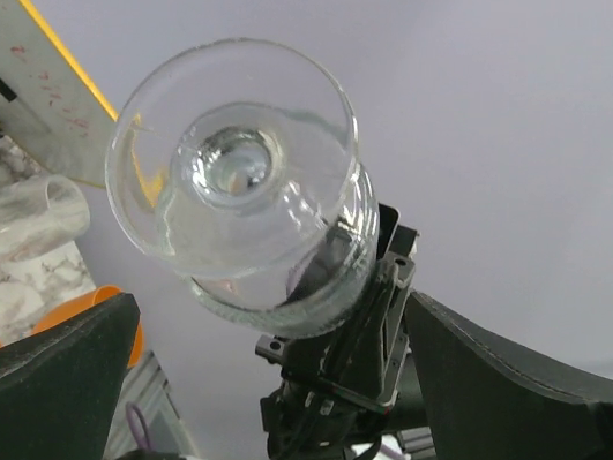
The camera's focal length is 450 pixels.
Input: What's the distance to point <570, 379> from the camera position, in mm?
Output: 79 millimeters.
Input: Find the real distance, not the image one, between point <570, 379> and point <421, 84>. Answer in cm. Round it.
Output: 62 centimeters.
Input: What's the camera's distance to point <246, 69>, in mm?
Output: 109 millimeters.
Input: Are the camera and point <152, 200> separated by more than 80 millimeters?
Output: Yes.
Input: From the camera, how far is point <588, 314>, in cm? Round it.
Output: 71 centimeters.
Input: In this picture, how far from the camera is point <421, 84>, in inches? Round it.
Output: 25 inches.
